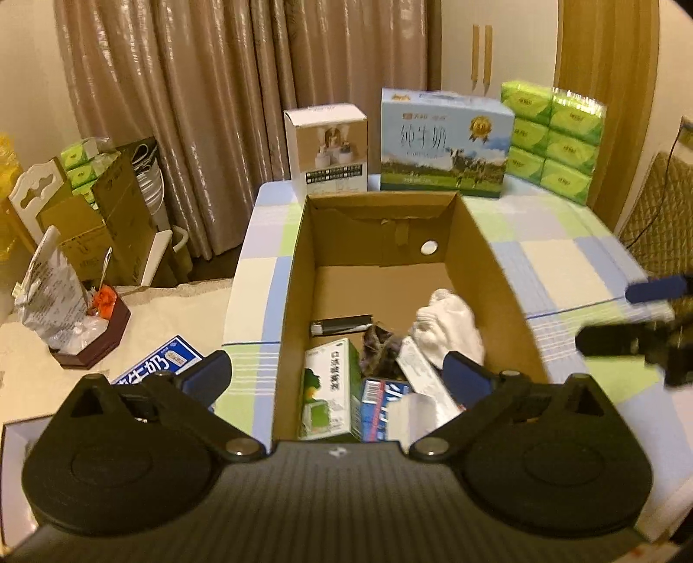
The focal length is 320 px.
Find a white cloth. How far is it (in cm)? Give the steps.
Pixel: (444, 327)
Edge pixels: (421, 352), (474, 317)
Apparent size = √((474 − 421)² + (352 − 317)²) = 64 px
Actual size ≈ 6.9 cm
Distance = focal length × actual size ÷ apparent size = 320 × 6.9 ÷ 64 = 34.5 cm
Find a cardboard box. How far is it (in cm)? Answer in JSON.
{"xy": [359, 260], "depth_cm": 50.1}
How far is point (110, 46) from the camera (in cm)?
95.6
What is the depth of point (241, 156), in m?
1.449
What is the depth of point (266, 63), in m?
1.146
